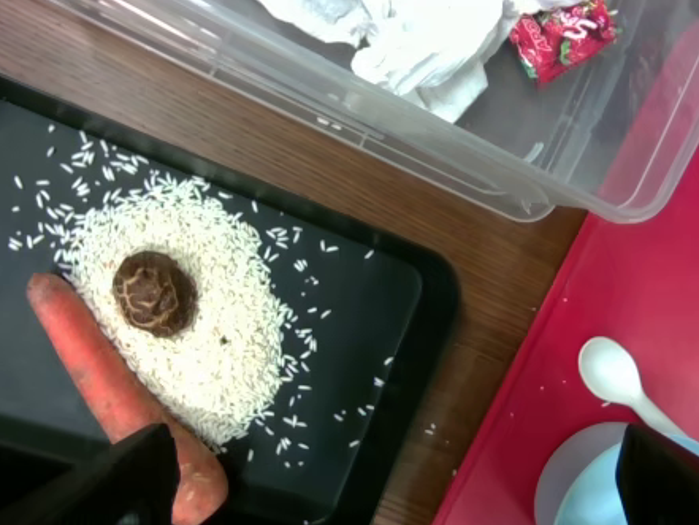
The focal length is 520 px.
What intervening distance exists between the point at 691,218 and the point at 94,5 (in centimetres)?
36.2

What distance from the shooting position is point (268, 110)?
28.1 centimetres

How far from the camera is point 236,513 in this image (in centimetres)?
29.4

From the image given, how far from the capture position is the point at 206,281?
28.2 centimetres

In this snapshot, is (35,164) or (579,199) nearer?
(579,199)

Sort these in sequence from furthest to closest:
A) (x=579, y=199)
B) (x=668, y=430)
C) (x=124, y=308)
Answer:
(x=668, y=430) → (x=124, y=308) → (x=579, y=199)

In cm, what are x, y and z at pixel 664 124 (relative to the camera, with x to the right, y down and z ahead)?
(13.7, -6.0, 21.0)

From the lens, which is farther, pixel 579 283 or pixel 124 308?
pixel 579 283

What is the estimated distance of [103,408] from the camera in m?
0.262

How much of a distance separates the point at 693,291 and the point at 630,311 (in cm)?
4.8

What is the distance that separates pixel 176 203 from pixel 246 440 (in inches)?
5.30

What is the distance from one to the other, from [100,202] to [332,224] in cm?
11.7

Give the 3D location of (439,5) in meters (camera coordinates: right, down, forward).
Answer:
(0.044, -0.125, 0.248)

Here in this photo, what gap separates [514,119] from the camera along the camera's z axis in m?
0.289

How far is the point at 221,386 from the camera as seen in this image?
287 mm

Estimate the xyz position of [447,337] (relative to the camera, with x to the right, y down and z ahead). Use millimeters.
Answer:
(57, 43, 294)

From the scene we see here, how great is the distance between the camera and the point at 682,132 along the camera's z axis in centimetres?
20.0

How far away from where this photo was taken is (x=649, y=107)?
251 millimetres

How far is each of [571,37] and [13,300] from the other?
12.78 inches

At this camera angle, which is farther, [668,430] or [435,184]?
[668,430]

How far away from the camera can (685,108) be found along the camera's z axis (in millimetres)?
204

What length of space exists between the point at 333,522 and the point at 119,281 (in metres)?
0.177

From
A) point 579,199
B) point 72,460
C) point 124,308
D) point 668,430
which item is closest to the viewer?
point 579,199
